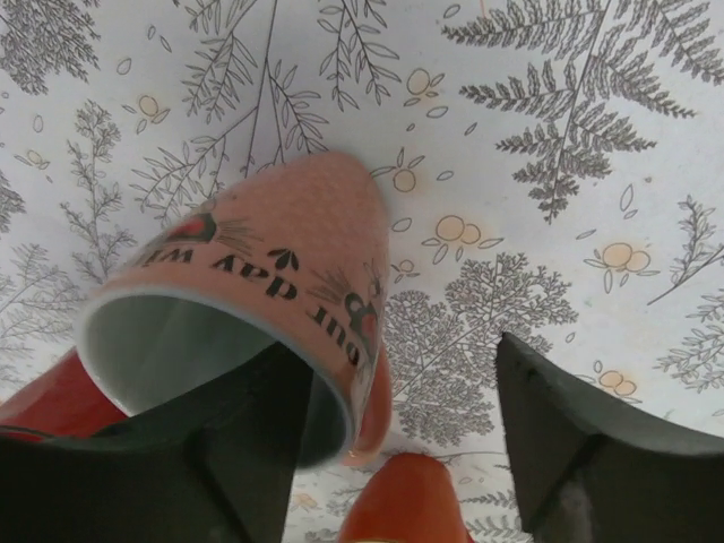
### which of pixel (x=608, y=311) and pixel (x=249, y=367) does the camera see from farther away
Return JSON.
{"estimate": "pixel (x=608, y=311)"}

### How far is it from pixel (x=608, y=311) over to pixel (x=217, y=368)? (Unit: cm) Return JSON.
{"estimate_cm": 14.0}

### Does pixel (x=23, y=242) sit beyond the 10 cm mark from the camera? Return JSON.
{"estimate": true}

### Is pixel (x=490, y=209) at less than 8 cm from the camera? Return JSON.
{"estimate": false}

